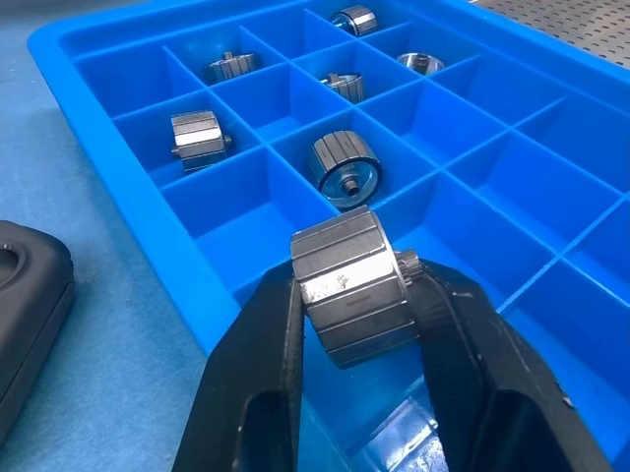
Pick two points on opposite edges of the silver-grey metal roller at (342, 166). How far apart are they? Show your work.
Physical size ≈ 3.6 cm
Endpoints: (317, 141), (371, 195)
Apparent size = √((371 - 317)² + (195 - 141)²) = 76 px
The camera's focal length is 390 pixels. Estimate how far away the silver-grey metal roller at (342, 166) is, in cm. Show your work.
Distance = focal length × physical size / apparent size = 390 × 3.6 / 76 = 18.5 cm
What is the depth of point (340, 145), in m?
0.17
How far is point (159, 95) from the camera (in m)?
0.22
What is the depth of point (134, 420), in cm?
12.8
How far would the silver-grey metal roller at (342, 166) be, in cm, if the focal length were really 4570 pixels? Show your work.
Distance = focal length × physical size / apparent size = 4570 × 3.6 / 76 = 216.5 cm
